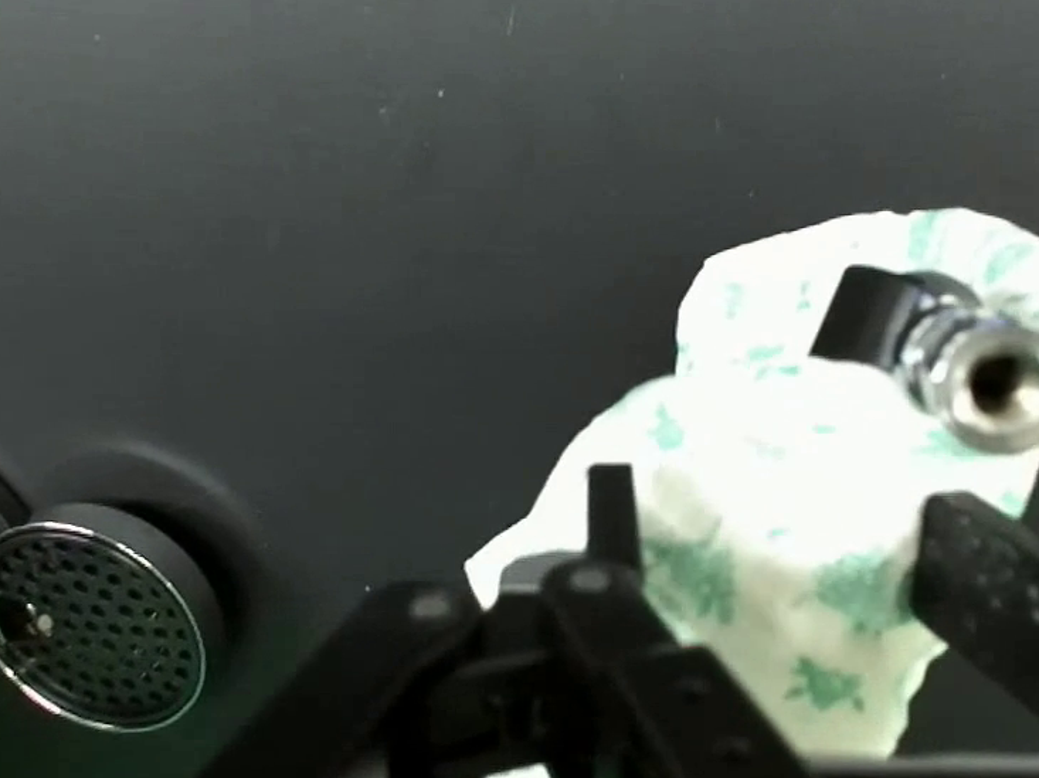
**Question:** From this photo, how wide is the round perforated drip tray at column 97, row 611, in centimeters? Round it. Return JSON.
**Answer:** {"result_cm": 9}

